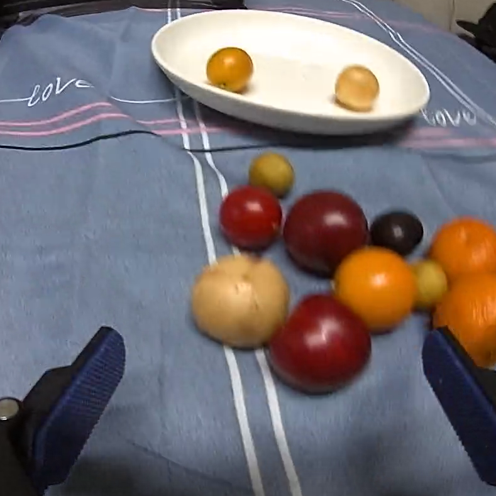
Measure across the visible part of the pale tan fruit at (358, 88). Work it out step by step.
True span ≈ 3.7 cm
Edge pixels: (335, 81), (378, 95)
Span in pixels = √((378 - 335)² + (95 - 81)²) = 45 px
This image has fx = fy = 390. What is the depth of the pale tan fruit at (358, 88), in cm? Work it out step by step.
Depth = focal length × true span / span in pixels = 390 × 3.7 / 45 = 32.1 cm
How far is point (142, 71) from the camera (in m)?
0.324
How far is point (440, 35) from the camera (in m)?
0.559
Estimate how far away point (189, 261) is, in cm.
18.8
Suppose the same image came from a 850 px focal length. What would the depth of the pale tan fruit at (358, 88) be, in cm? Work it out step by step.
Depth = focal length × true span / span in pixels = 850 × 3.7 / 45 = 69.9 cm
